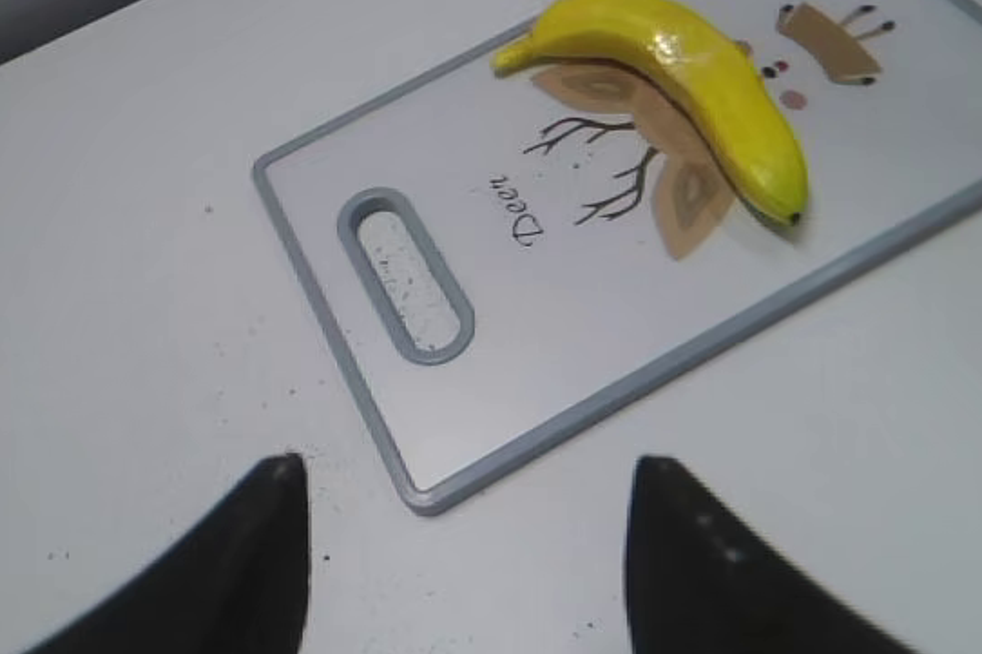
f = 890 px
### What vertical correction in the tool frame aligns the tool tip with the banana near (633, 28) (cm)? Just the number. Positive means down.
-3.9

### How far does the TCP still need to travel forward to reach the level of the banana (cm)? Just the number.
35.3

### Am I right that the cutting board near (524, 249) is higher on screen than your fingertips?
yes

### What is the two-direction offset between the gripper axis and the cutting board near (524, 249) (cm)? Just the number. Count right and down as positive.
3.1, 5.9

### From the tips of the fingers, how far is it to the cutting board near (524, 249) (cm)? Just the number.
31.1

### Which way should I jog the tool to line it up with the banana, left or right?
right

